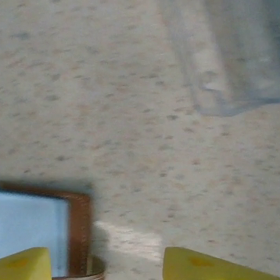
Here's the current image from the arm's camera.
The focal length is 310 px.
Question: Is the tray at (257, 36) less than 0.3 metres away from where the picture was taken?
A: Yes B: No
Answer: A: Yes

Question: Is point (221, 79) less than 0.079 metres away from where the picture was taken?
A: No B: Yes
Answer: A: No

Question: Is point (113, 99) less than 0.4 metres away from where the picture was taken?
A: Yes B: No
Answer: A: Yes

Question: Is point (16, 237) less than 0.4 metres away from where the picture was taken?
A: No B: Yes
Answer: B: Yes

Question: Is point (219, 109) less than 0.42 metres away from where the picture was taken?
A: Yes B: No
Answer: A: Yes

